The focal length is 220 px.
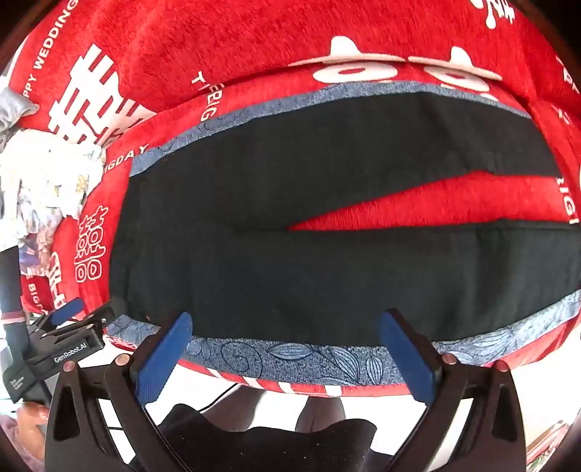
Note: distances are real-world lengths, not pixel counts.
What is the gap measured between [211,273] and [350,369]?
0.606 feet

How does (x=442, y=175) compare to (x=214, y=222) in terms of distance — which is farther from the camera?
(x=214, y=222)

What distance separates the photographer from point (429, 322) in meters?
0.172

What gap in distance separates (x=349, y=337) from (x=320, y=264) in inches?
3.04

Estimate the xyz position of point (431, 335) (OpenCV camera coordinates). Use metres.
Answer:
(0.140, 0.085, 0.170)

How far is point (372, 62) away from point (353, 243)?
0.296 metres

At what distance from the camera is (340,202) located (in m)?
0.221

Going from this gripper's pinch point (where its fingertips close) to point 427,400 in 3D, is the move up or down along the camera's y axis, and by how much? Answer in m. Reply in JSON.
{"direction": "down", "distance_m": 0.022}

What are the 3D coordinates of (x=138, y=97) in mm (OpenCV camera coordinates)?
(-313, -316, 319)

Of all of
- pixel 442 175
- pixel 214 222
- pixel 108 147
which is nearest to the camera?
pixel 442 175

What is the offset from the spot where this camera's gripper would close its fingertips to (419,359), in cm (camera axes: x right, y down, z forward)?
(5.2, 0.9, -5.9)

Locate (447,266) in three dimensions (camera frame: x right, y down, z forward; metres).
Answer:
(0.152, 0.019, 0.171)

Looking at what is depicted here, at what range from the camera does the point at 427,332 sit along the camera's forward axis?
0.172 meters

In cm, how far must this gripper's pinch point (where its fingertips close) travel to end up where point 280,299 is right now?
9.2

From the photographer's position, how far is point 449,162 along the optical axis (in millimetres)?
187

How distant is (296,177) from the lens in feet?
0.794

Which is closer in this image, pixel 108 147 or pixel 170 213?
pixel 170 213

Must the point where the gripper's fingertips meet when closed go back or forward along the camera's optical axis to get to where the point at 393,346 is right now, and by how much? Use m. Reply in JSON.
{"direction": "back", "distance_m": 0.034}

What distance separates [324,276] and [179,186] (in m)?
0.247

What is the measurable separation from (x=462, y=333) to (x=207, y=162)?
0.378 meters

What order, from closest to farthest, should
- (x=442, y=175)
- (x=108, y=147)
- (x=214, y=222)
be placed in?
(x=442, y=175)
(x=214, y=222)
(x=108, y=147)

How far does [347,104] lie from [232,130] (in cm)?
16.8

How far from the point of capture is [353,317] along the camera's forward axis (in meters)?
0.196

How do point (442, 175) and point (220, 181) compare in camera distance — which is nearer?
point (442, 175)

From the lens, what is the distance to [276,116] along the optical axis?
0.273 metres

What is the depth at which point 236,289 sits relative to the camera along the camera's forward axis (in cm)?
23.7

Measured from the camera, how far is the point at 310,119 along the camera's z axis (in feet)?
0.827
